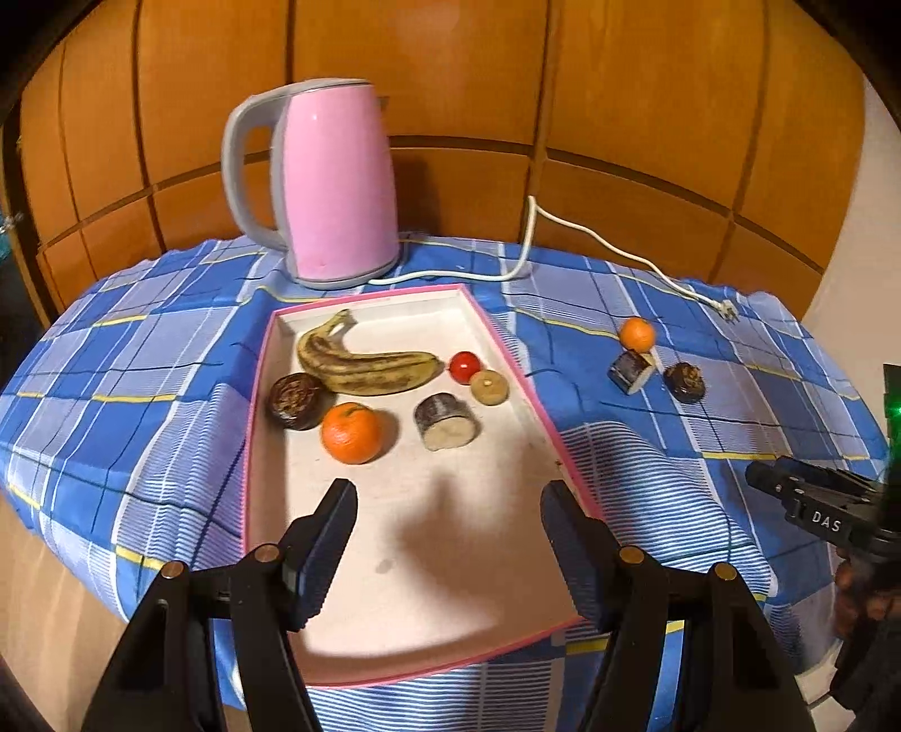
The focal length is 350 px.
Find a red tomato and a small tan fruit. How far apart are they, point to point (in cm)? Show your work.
Red tomato: pixel (465, 365), depth ~ 25.6 cm
Small tan fruit: pixel (488, 387), depth ~ 24.1 cm
Difference across the image ~ 2.2 cm
Depth difference = 25.6 - 24.1 = 1.5 cm
Straight-line distance = sqrt(difference across the image**2 + depth difference**2) = sqrt(2.2**2 + 1.5**2) = 2.7 cm
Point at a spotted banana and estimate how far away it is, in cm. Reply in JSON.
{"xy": [366, 365], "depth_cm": 24.2}
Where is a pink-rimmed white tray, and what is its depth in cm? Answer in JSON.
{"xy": [562, 462], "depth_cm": 19.6}
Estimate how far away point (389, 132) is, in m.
0.394
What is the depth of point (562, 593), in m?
0.162
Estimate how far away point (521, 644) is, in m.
0.123
